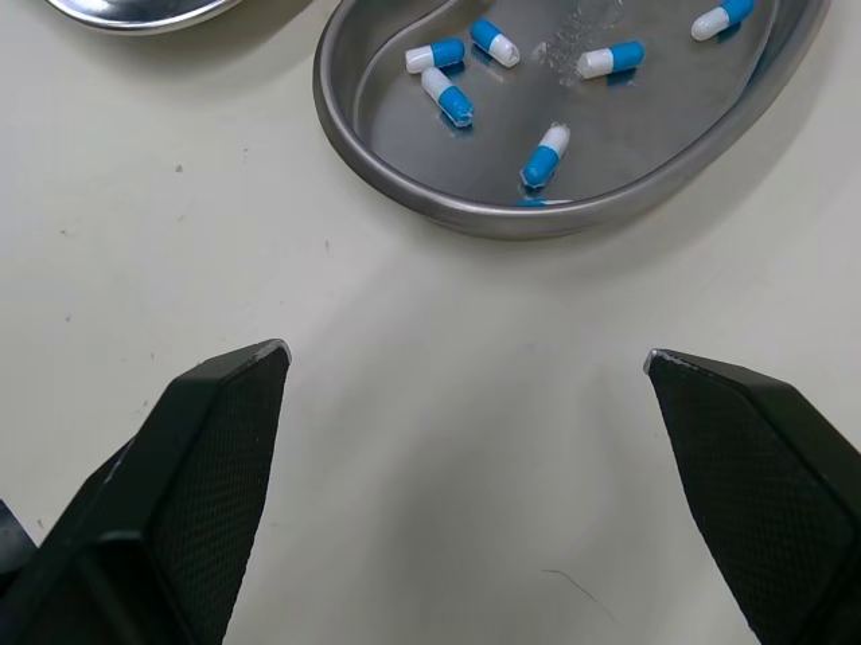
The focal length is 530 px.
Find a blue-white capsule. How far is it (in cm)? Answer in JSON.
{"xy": [623, 57], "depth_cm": 15.8}
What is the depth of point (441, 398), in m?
0.14
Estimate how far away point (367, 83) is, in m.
0.16
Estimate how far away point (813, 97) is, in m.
0.15
